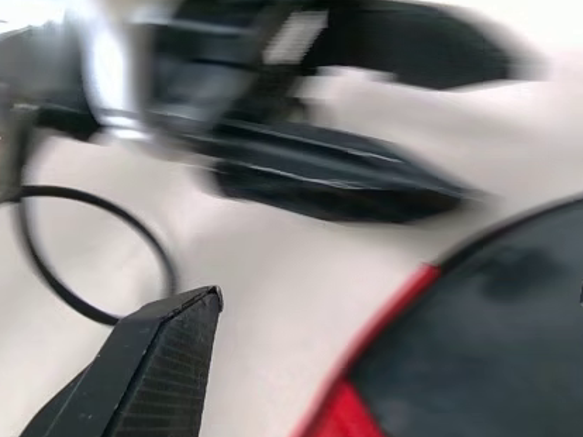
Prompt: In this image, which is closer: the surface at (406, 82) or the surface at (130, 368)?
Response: The surface at (130, 368)

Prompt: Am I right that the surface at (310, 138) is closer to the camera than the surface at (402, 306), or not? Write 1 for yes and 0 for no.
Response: 1

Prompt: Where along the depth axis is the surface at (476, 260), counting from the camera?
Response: 21.1 centimeters

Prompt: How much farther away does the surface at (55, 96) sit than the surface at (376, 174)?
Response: 4.6 centimeters

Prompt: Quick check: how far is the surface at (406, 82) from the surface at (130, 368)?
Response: 16.6 centimeters

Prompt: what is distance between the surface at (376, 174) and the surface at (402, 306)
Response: 7.8 centimeters

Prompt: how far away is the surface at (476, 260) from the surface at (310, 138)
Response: 9.2 centimeters

